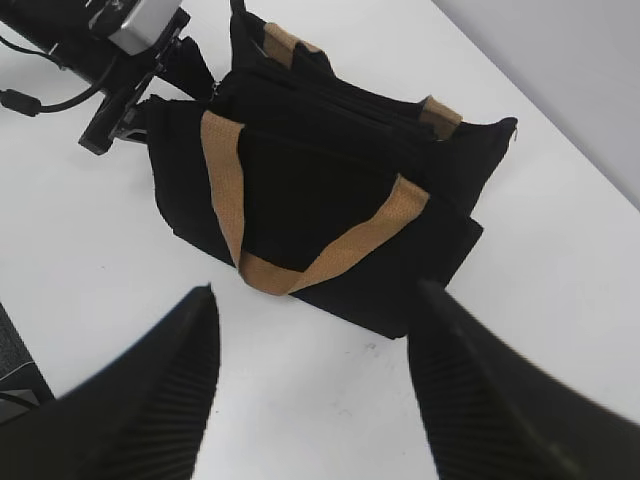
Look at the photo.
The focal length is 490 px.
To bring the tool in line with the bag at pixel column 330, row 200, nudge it right.
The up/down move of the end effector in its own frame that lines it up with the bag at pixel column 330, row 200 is 5.1 cm down.
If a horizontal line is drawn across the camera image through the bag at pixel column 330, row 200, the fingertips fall below it.
